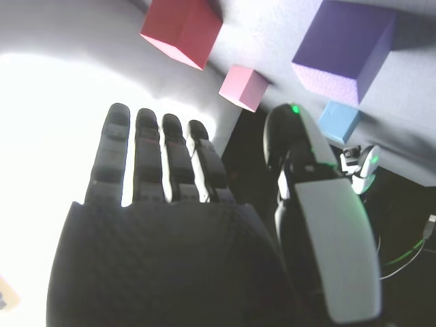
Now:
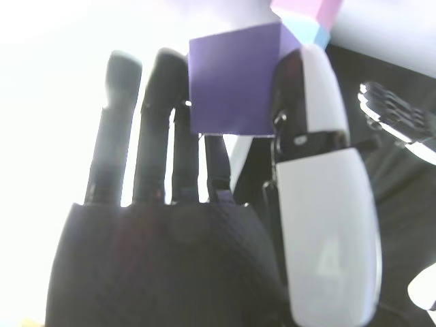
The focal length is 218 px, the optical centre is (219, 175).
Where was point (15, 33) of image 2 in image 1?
[55, 75]
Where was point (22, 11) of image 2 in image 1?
[63, 65]
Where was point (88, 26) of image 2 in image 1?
[99, 80]
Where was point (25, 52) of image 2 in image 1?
[57, 86]
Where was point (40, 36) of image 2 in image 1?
[69, 80]
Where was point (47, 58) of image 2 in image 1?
[68, 93]
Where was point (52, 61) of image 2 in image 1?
[71, 95]
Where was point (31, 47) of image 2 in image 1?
[62, 84]
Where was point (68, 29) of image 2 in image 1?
[86, 79]
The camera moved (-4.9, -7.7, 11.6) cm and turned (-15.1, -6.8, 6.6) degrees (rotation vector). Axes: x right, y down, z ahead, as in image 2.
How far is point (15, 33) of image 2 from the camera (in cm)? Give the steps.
In image 1: (55, 75)
Lens distortion: too large to triangulate
Depth: about 17.8 cm
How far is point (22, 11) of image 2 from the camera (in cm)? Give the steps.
In image 1: (63, 65)
Lens distortion: too large to triangulate
Depth: about 17.5 cm
